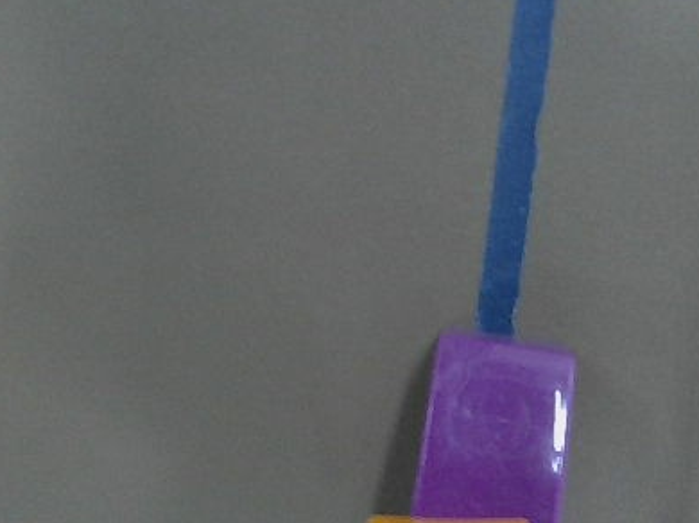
Measured from the camera, the purple block at (499, 437) is 188mm away.
Seen from the camera, point (122, 305) lies at a depth of 221mm.
The depth of point (690, 308) is 198mm.
The range from the camera to point (404, 502) is 210mm.
